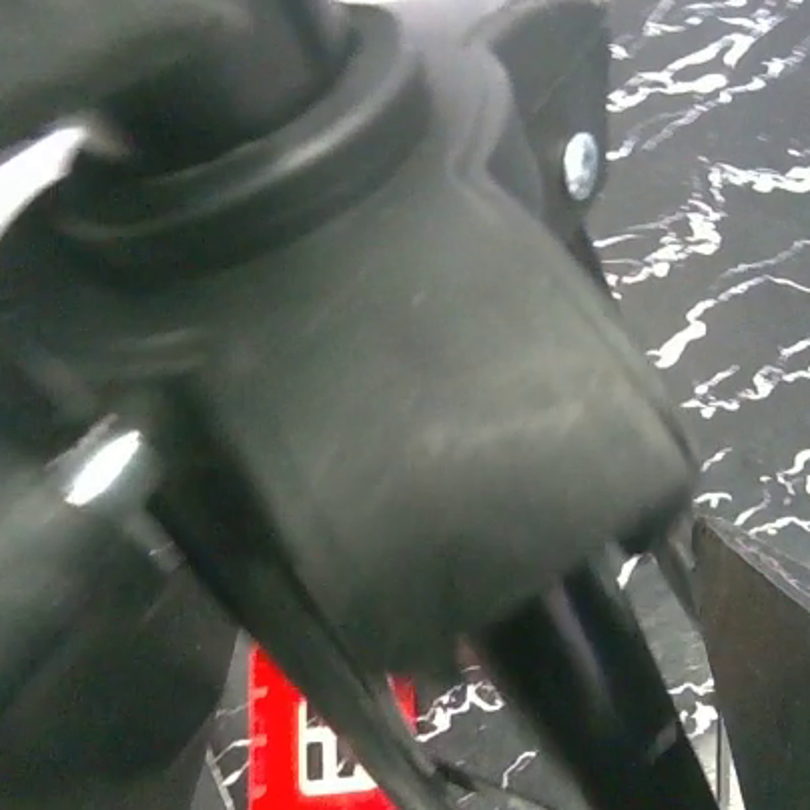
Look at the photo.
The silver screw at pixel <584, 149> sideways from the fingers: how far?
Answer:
1.1 cm to the right
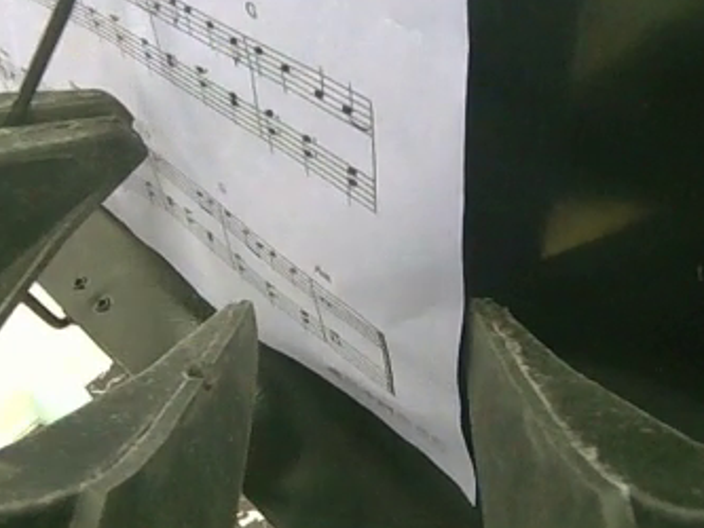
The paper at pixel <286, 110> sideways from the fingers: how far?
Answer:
1.3 cm to the left
